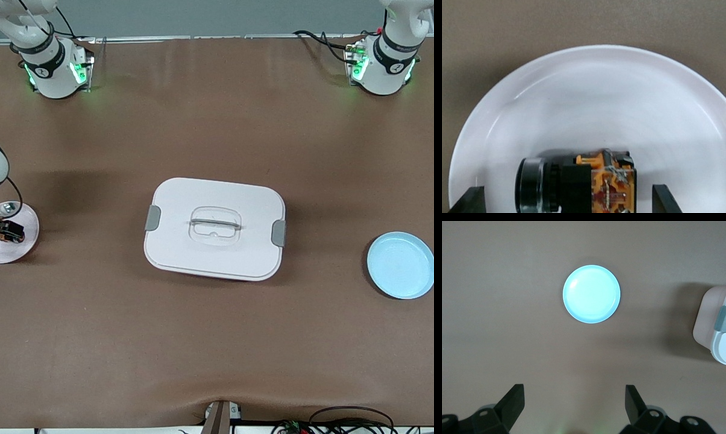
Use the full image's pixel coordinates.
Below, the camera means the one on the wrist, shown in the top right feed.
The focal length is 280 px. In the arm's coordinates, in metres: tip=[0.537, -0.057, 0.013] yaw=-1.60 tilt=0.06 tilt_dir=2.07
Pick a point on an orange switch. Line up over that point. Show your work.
Orange switch: at (574, 194)
Going straight down, the gripper lands at: (568, 190)
Error right in the image ≈ 0.005 m
Error up in the image ≈ 0.000 m
Image right, in the arm's axes = (cos(yaw), sin(yaw)) = (cos(-1.60), sin(-1.60)) = (-0.029, -1.000)
Image up, in the arm's axes = (-sin(yaw), cos(yaw)) = (1.000, -0.029)
Move = error right × image right + error up × image up = 0.005 × (-0.029, -1.000) + 0.000 × (1.000, -0.029) = (0.000, -0.005) m
Target = tip + move = (0.537, -0.057) + (0.000, -0.005) = (0.537, -0.062) m
Length of the move = √(0.000² + (-0.005)²) = 0.005 m
Lined up already (within 0.02 m)? 0.005 < 0.02, so yes
